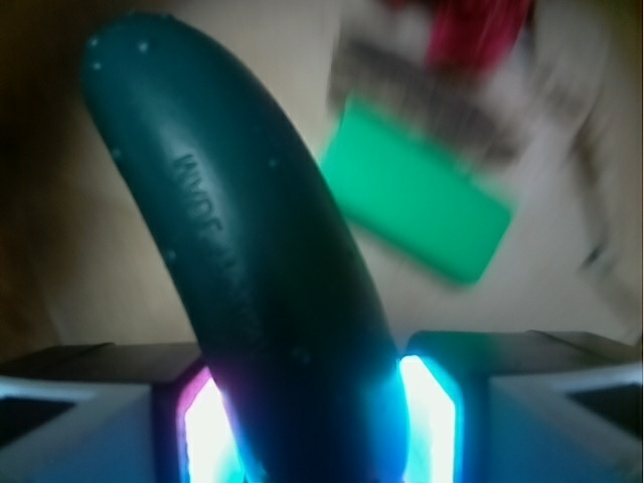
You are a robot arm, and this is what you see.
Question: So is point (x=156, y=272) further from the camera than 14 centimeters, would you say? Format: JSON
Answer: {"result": false}

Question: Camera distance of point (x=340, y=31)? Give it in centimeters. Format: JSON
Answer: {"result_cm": 10.1}

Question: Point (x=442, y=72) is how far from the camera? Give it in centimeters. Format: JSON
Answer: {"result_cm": 10.0}

